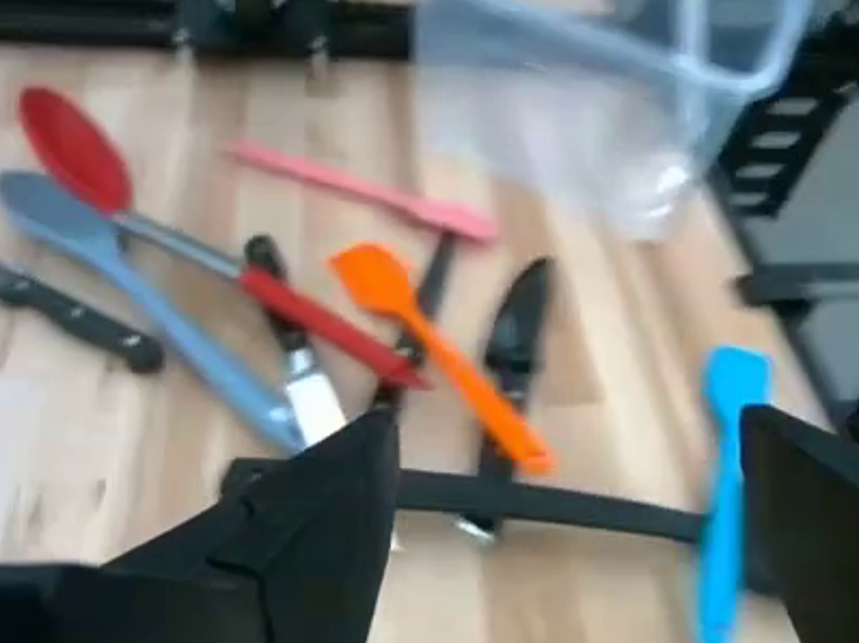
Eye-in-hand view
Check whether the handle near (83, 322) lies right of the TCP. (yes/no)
no

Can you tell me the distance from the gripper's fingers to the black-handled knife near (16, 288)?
42cm

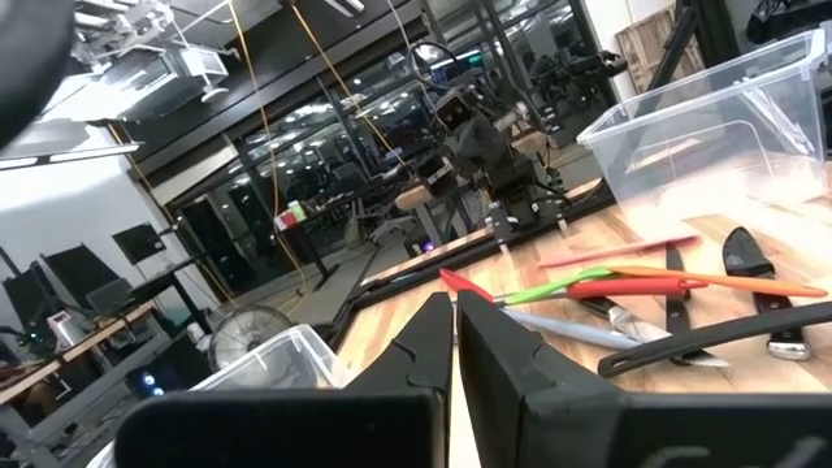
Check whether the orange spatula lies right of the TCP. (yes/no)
yes

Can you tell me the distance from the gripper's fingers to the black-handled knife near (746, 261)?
41cm

